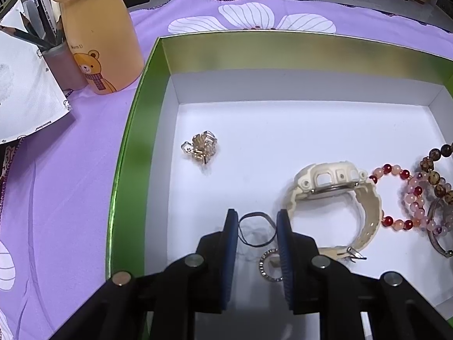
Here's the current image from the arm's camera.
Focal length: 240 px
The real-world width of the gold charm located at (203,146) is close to 0.020 meters.
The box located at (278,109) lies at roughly 0.201 meters from the camera.
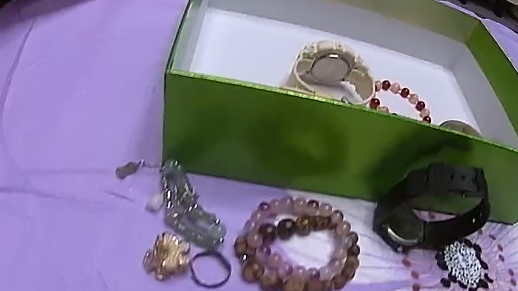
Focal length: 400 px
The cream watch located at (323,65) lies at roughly 0.290 meters from the camera.
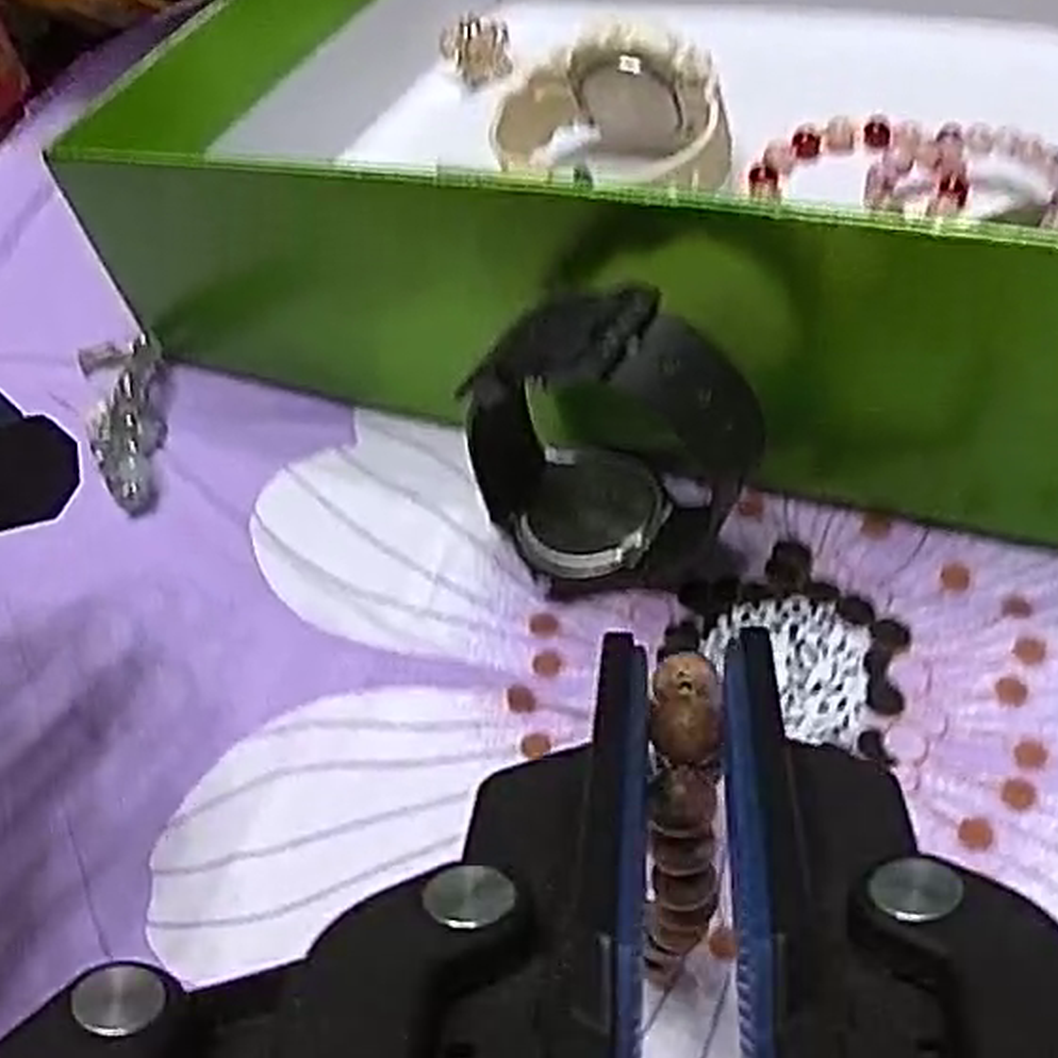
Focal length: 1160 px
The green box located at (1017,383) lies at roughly 0.188 meters from the camera.
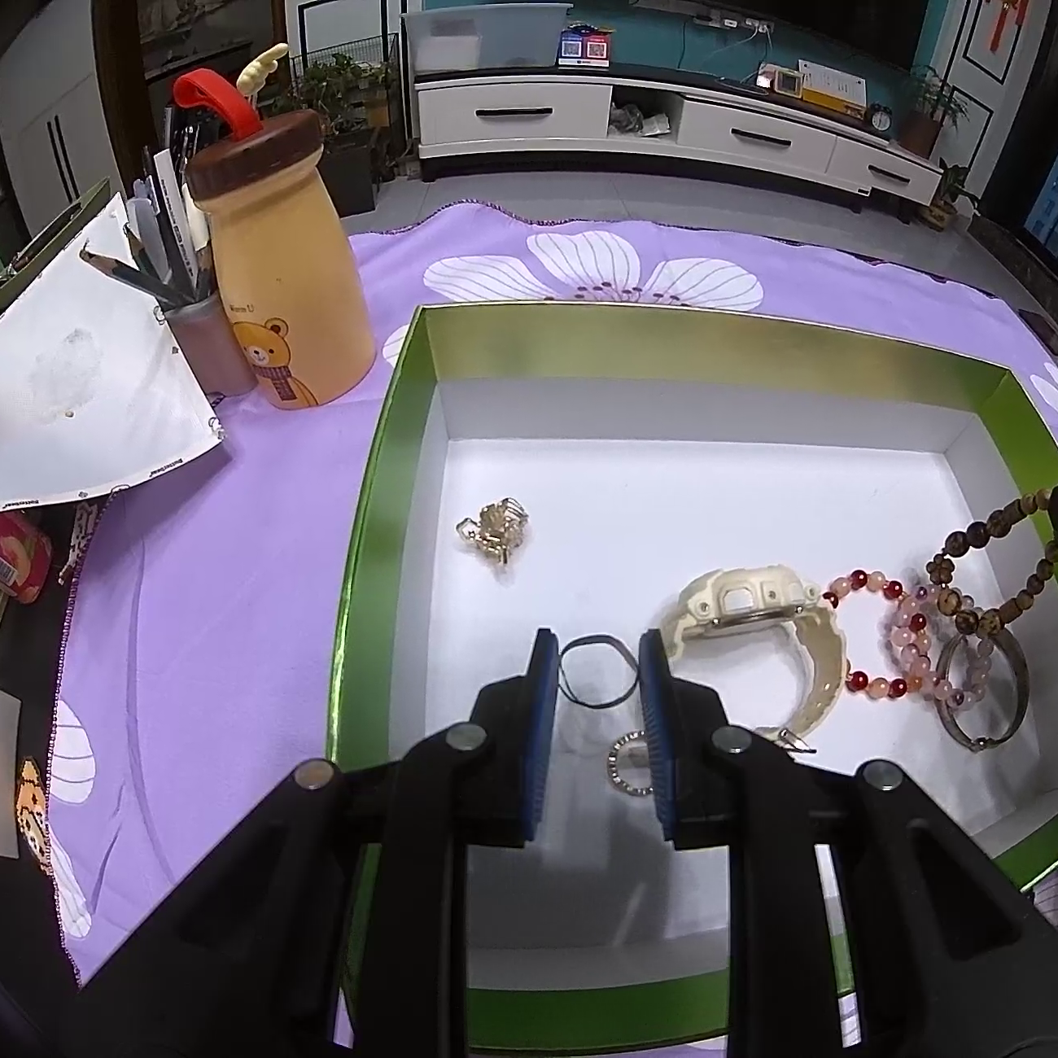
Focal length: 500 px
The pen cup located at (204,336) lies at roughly 0.179 meters from the camera.
